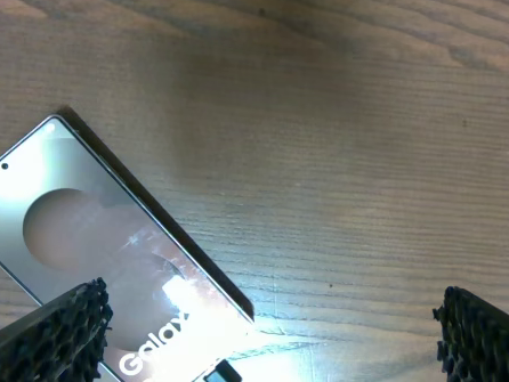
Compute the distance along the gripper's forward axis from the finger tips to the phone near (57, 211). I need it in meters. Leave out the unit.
0.099
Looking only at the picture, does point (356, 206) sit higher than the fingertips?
yes
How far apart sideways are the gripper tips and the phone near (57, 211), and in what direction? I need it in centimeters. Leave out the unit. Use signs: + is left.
+12.1
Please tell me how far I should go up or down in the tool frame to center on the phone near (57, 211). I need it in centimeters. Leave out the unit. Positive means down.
+3.2
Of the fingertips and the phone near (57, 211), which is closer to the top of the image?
the phone near (57, 211)
